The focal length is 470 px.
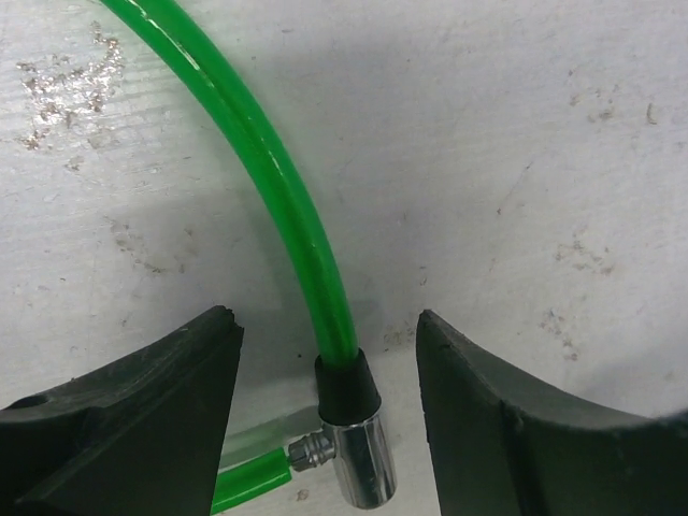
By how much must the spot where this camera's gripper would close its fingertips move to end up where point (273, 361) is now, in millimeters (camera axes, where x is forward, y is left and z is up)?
(12, 18, -17)

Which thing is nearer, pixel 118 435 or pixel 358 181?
pixel 118 435

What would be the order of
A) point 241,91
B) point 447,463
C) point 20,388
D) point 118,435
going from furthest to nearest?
point 20,388
point 241,91
point 447,463
point 118,435

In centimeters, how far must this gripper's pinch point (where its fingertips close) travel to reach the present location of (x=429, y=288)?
4.2

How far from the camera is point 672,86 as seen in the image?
166 mm

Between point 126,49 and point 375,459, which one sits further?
point 375,459

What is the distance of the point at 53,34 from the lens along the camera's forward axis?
0.390 ft

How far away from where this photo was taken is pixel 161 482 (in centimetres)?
8.6

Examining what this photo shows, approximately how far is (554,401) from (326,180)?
0.094 m

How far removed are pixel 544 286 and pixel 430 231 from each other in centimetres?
5.4

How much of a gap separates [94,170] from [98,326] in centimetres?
4.8

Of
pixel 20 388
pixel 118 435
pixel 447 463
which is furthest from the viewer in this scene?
pixel 20 388

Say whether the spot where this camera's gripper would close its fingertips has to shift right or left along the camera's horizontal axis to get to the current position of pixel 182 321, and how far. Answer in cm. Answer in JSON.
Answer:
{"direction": "left", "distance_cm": 4.6}

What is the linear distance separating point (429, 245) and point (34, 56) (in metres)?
0.127

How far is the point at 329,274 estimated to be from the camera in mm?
141

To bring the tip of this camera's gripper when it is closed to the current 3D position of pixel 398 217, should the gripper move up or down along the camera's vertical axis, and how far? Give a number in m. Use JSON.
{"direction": "up", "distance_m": 0.032}

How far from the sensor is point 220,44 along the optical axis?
0.423 ft

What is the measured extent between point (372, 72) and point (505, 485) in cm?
11.7

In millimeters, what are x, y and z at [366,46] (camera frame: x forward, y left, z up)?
(138, -7, 62)

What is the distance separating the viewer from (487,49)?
5.78 inches

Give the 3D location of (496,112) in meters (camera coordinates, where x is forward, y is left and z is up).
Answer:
(0.153, -0.050, 0.048)

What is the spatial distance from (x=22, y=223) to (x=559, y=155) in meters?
0.172

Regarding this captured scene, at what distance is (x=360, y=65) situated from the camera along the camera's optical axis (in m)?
0.139

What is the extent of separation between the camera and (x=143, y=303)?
0.145 m

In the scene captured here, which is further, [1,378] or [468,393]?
[1,378]

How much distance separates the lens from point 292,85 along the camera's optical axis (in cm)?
13.6

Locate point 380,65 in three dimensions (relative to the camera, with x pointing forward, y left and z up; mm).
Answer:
(140, -11, 58)
